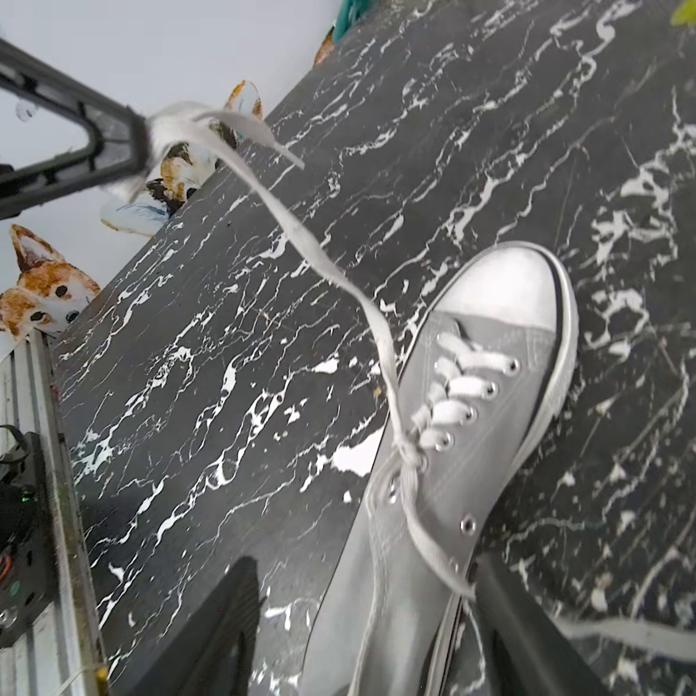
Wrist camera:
[INFO] the white toe cap at (503, 286) offset above or below gripper aim (wrist camera): up 2 centimetres
[INFO] the white toe cap at (503, 286) camera range: 21 centimetres
[INFO] L/R offset to the white toe cap at (503, 286): right 7 centimetres
